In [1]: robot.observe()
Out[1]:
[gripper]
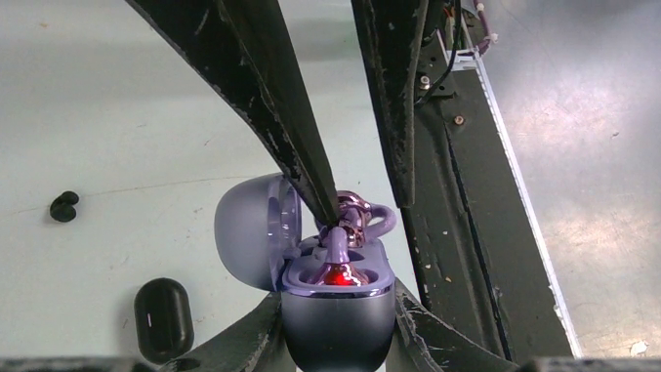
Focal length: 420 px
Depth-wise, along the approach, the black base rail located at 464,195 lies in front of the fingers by 21.1 centimetres.
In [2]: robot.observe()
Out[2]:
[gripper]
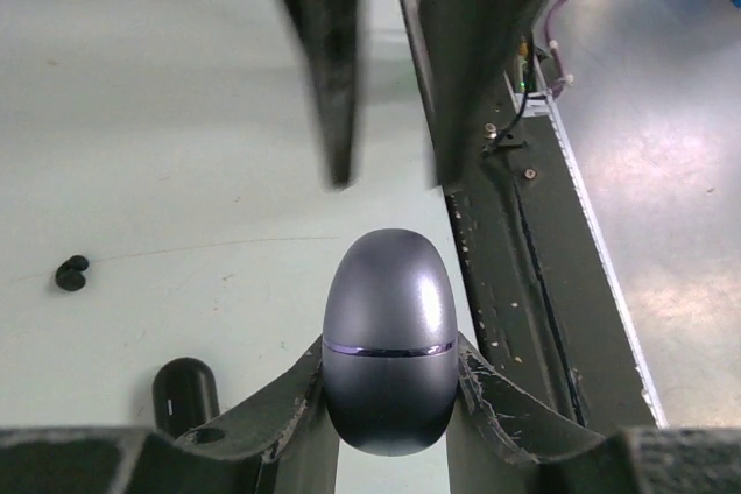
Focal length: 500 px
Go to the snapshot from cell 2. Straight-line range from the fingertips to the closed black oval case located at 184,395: 22.8 centimetres.
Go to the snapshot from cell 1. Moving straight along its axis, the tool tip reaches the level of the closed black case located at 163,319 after 7.2 centimetres.
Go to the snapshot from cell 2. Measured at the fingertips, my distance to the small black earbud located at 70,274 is 31.4 centimetres.
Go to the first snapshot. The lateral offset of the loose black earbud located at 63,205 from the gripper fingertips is 23.5 centimetres to the left.
